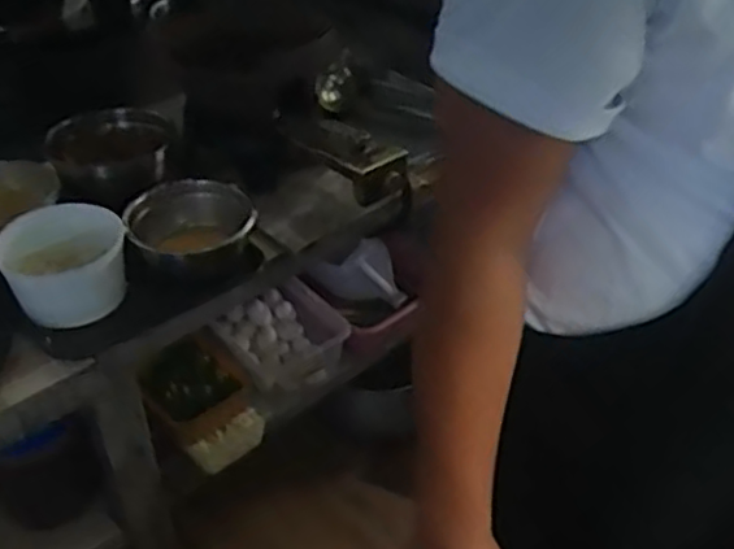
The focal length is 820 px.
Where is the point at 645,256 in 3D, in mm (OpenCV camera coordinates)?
(194, -13, 573)

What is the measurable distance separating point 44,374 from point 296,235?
454 mm

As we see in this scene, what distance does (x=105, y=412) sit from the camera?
1.120 metres

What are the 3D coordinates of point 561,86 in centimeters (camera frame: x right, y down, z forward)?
(12.4, -12.0, 52.2)

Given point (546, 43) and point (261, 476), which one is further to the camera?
point (261, 476)

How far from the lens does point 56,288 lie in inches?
41.94

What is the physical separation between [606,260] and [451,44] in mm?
190

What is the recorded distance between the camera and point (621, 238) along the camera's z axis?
1.890 ft

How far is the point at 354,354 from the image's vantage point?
1.546m

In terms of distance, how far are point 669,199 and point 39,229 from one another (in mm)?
916

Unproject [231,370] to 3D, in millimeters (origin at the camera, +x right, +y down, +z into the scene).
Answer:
(-252, 179, 1529)

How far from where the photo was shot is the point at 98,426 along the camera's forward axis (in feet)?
3.697

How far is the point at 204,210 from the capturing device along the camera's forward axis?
1.252 m

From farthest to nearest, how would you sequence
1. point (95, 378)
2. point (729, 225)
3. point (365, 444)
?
point (365, 444)
point (95, 378)
point (729, 225)

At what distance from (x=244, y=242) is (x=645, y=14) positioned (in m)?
0.806

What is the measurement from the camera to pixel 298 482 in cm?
178.6

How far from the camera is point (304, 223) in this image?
135.5cm

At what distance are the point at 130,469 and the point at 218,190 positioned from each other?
0.439 metres

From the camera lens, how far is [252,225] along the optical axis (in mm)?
1208

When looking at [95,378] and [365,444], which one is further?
[365,444]

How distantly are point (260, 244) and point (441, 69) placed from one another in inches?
28.40

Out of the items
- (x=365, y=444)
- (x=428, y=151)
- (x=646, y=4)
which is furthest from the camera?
(x=365, y=444)

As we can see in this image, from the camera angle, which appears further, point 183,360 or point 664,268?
point 183,360
